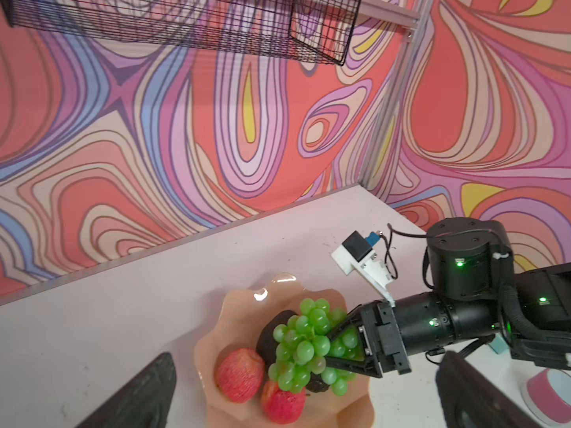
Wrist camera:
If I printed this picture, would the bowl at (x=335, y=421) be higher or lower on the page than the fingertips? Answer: lower
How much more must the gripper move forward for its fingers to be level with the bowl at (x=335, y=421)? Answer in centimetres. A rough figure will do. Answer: 14 cm
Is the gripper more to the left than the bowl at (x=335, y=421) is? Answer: yes
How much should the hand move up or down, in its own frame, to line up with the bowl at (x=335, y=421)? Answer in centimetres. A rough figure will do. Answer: down 29 cm
